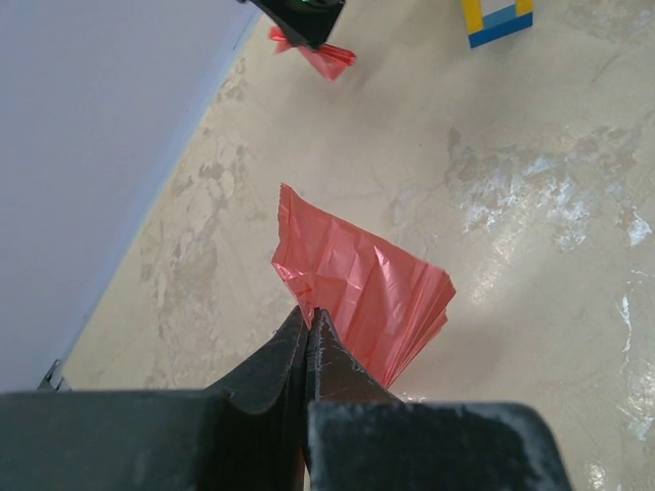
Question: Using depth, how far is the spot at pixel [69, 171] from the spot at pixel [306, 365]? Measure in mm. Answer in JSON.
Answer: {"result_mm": 584}

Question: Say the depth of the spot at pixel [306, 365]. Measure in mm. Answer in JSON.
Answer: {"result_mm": 93}

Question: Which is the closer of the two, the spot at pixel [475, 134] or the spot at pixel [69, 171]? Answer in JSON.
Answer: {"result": "spot at pixel [475, 134]"}

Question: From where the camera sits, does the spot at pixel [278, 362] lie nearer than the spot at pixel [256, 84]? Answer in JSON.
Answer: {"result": true}

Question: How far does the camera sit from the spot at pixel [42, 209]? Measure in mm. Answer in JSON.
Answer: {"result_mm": 534}

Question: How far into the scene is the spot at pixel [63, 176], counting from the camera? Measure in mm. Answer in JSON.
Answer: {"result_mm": 536}

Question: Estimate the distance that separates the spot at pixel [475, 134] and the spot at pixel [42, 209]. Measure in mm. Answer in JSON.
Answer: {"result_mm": 560}

